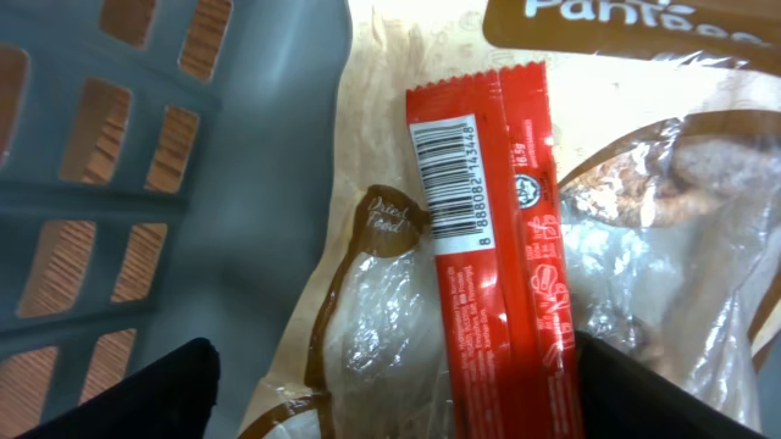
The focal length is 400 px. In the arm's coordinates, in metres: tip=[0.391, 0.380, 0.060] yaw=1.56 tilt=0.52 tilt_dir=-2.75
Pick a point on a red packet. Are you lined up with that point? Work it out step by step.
Red packet: pixel (508, 407)
Going straight down, the gripper lands at: (393, 353)
Gap right in the picture ≈ 0.028 m
Gap up in the picture ≈ -0.006 m
Picture right, in the arm's axes = (cos(yaw), sin(yaw)) = (cos(1.56), sin(1.56)) = (0.011, 1.000)
Picture up, in the arm's axes = (-sin(yaw), cos(yaw)) = (-1.000, 0.011)
Move = gap right × picture right + gap up × picture up = 0.028 × (0.011, 1.000) + (-0.006) × (-1.000, 0.011) = (0.006, 0.028) m
Target = tip + move = (0.391, 0.380) + (0.006, 0.028) = (0.397, 0.408) m
Length of the move = √(0.006² + 0.028²) = 0.029 m
Lined up (within 0.02 m)? 0.029 ≥ 0.02, so no
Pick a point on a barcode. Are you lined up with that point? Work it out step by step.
Barcode: pixel (446, 140)
Going straight down, the gripper lands at: (393, 353)
Gap right in the picture ≈ 0.014 m
Gap up in the picture ≈ 0.051 m
Picture right, in the arm's axes = (cos(yaw), sin(yaw)) = (cos(1.56), sin(1.56)) = (0.011, 1.000)
Picture up, in the arm's axes = (-sin(yaw), cos(yaw)) = (-1.000, 0.011)
Move = gap right × picture right + gap up × picture up = 0.014 × (0.011, 1.000) + 0.051 × (-1.000, 0.011) = (-0.051, 0.015) m
Target = tip + move = (0.391, 0.380) + (-0.051, 0.015) = (0.340, 0.395) m
Length of the move = √((-0.051)² + 0.015²) = 0.053 m
Lined up (within 0.02 m)? 0.053 ≥ 0.02, so no
